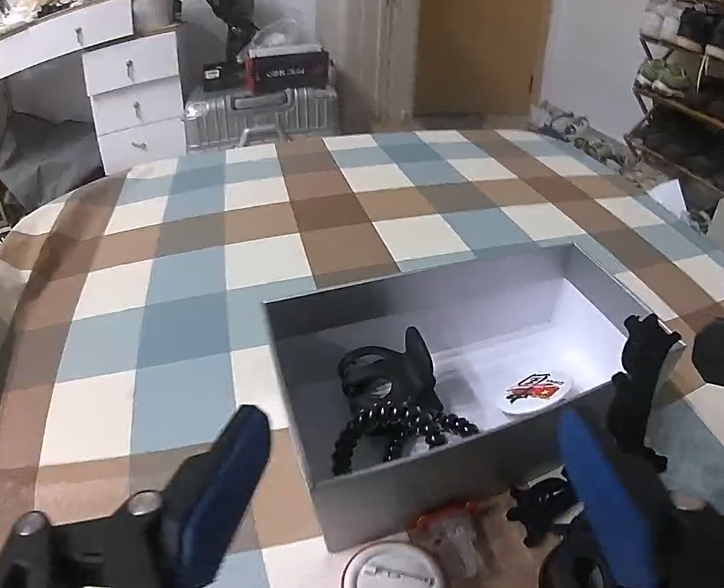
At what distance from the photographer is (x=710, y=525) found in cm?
5.3

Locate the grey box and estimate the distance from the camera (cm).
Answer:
(299, 374), 21.8 cm

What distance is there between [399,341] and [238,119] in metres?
1.168

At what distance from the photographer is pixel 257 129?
1.237 m

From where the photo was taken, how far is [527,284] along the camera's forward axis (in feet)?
0.811

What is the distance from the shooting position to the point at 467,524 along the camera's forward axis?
16.4 centimetres

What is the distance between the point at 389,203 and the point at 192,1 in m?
1.667

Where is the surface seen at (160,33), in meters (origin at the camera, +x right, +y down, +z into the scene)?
(-0.688, -0.843, 1.166)

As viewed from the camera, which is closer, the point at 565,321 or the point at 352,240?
the point at 565,321

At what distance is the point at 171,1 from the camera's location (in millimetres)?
1192

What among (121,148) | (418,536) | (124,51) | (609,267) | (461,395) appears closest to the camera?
(418,536)

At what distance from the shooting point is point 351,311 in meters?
0.224

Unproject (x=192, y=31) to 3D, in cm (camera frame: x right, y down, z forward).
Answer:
(-73.6, -108.0, 151.9)

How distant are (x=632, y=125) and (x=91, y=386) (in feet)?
6.829

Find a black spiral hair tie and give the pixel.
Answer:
(401, 432)

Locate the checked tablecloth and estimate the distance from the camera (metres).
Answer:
(185,266), 0.338 metres

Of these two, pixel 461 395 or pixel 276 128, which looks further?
pixel 276 128

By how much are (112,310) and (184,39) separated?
5.062ft

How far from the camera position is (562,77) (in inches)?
76.60

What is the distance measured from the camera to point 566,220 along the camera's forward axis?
0.400 m
